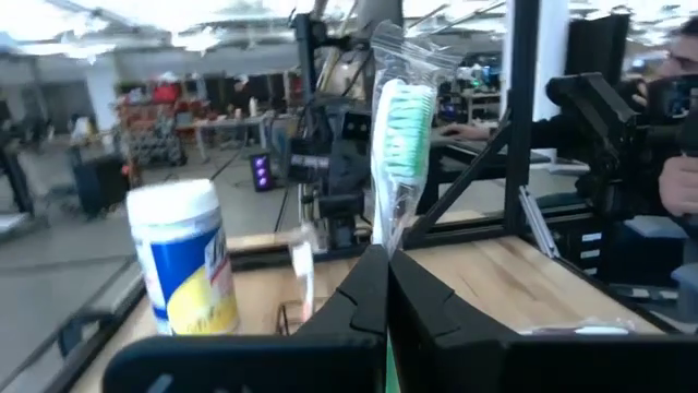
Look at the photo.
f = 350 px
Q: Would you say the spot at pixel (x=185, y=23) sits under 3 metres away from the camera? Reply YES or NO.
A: NO
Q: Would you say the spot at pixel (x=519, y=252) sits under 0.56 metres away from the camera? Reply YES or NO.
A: NO
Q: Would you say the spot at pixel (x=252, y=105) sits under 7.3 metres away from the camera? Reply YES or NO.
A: YES
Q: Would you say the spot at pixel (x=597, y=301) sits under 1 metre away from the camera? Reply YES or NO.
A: YES
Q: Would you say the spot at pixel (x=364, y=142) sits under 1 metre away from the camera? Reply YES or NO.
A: YES
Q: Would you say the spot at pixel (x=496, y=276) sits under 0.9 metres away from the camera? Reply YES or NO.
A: YES
